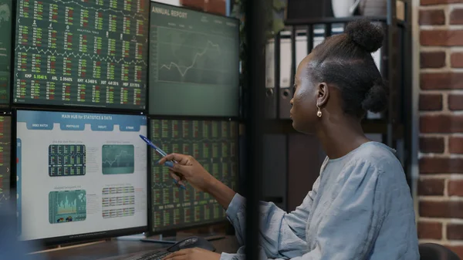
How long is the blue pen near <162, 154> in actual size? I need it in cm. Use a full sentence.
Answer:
Measured end to end, the blue pen near <162, 154> is approximately 16.0 cm.
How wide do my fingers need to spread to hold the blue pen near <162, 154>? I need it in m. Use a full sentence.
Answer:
To grasp the blue pen near <162, 154>, the gripper must open about 0.010 m.
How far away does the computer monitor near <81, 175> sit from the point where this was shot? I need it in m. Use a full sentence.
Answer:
The distance from the camera to the computer monitor near <81, 175> is 2.213 m.
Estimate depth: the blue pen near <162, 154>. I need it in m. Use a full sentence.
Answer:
Measured from the camera, the blue pen near <162, 154> is 2.294 m away.
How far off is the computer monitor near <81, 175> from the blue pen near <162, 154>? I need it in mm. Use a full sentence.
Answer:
Taking depth into account, the blue pen near <162, 154> and the computer monitor near <81, 175> are 199 mm apart.
